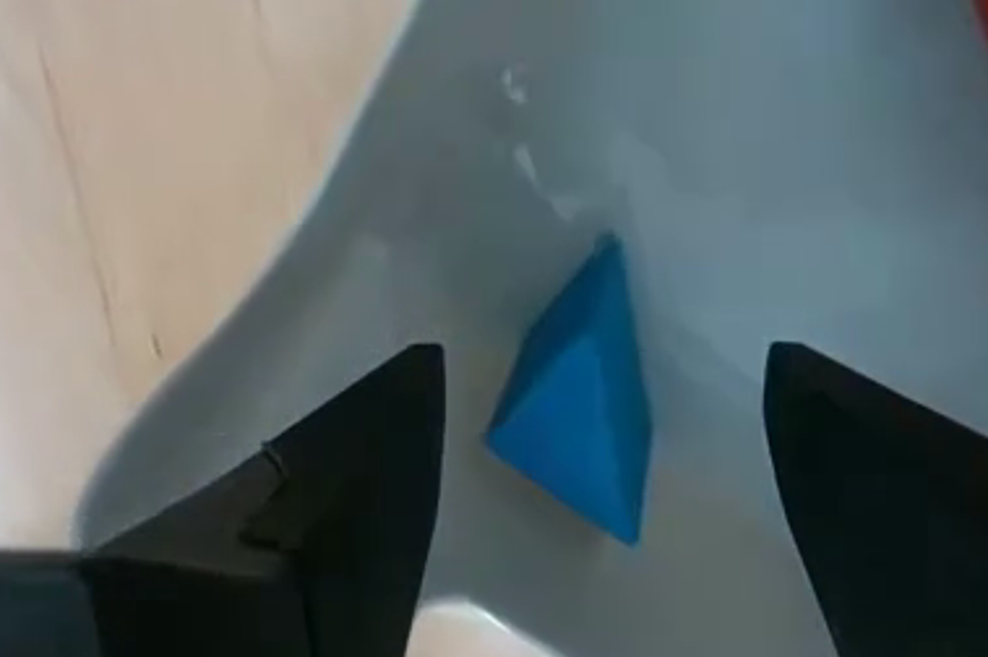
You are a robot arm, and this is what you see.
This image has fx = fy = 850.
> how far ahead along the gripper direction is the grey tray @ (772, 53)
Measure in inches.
1.8 inches
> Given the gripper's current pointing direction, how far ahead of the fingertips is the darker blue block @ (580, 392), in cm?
3.0 centimeters
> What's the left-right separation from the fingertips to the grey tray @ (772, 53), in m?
0.032 meters right
